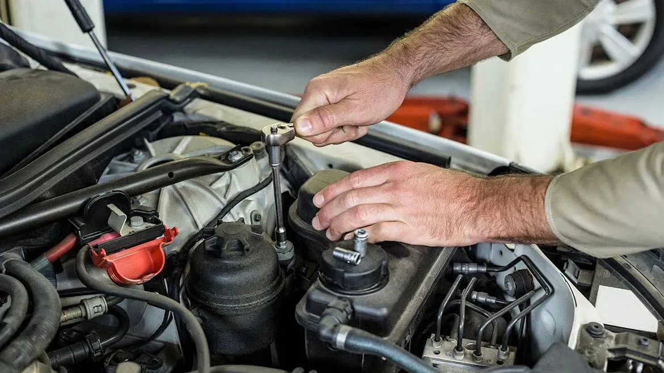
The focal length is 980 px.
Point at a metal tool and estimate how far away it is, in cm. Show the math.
Location: (274, 160)
Opposite edges: (276, 124), (281, 258)
Size in pixels = sqrt((281 - 276)^2 + (258 - 124)^2) = 134 px
True size: about 14.8 cm
Distance = focal length * true size / size in pixels = 980 * 14.8 / 134 = 108.2 cm
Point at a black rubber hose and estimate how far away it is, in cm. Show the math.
Location: (151, 301)
Opposite edges: (76, 259), (209, 352)
Size in pixels = sqrt((209 - 76)^2 + (352 - 259)^2) = 162 px
True size: about 15.5 cm
Distance = focal length * true size / size in pixels = 980 * 15.5 / 162 = 93.8 cm
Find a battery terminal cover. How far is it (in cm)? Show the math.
Location: (135, 260)
Opposite edges: (95, 265), (176, 235)
Size in pixels = sqrt((176 - 95)^2 + (265 - 235)^2) = 86 px
True size: about 9.0 cm
Distance = focal length * true size / size in pixels = 980 * 9.0 / 86 = 102.6 cm
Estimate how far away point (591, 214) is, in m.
0.97
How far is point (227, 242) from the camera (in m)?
1.00
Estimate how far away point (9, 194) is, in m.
1.03
